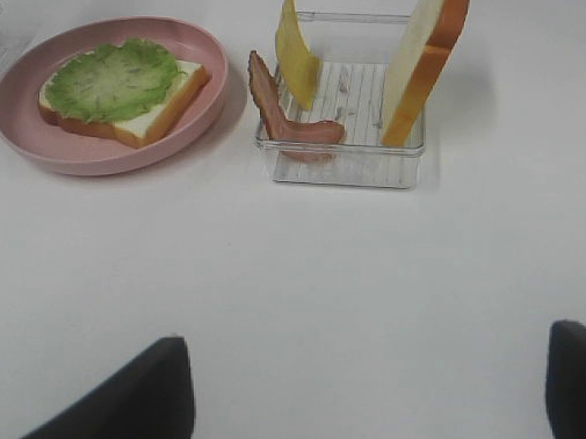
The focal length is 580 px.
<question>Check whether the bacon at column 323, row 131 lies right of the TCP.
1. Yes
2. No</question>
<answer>2</answer>
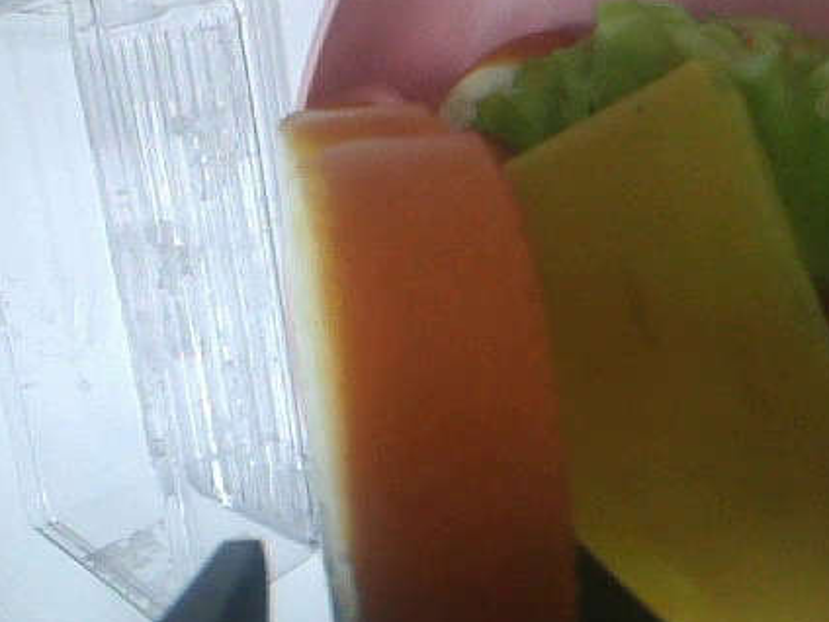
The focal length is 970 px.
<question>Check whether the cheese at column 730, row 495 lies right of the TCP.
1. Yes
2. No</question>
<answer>1</answer>
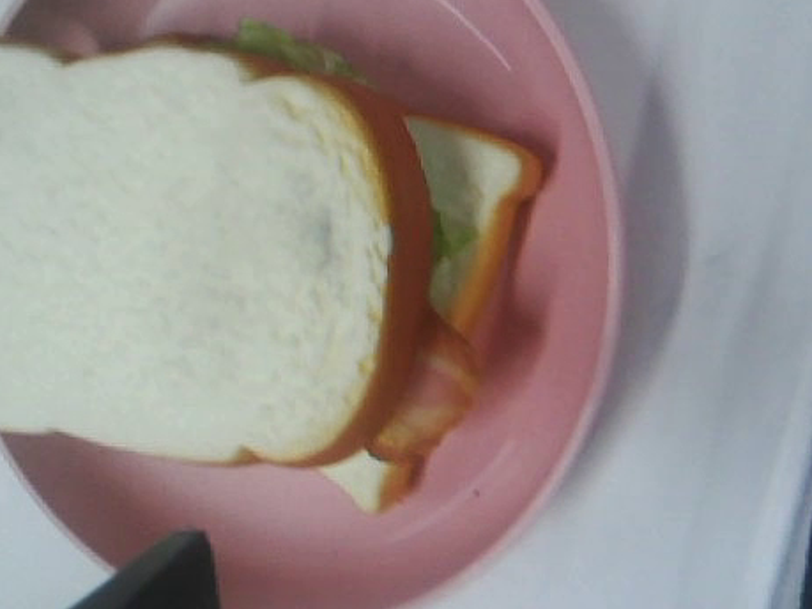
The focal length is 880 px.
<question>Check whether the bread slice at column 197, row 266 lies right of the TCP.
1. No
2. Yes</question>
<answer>1</answer>
